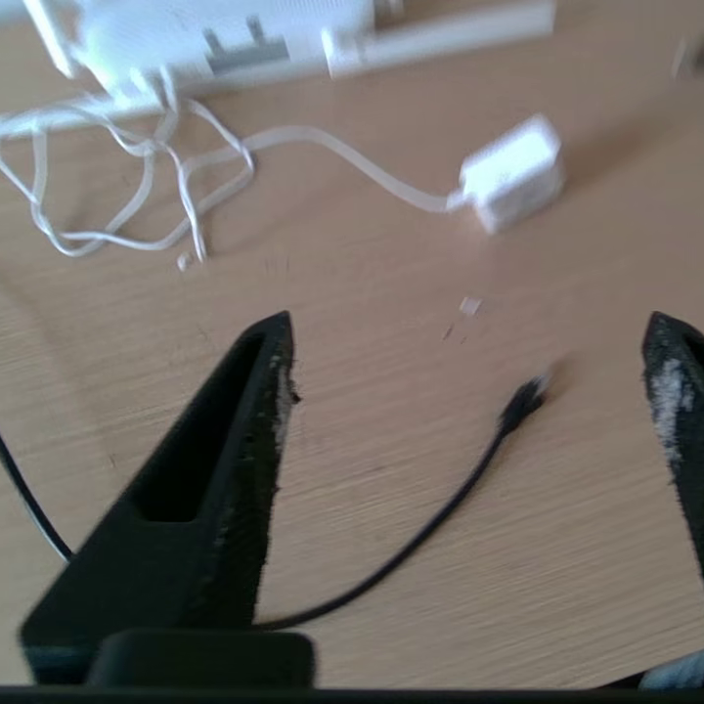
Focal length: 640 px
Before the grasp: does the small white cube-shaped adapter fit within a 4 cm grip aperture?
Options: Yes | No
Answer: No
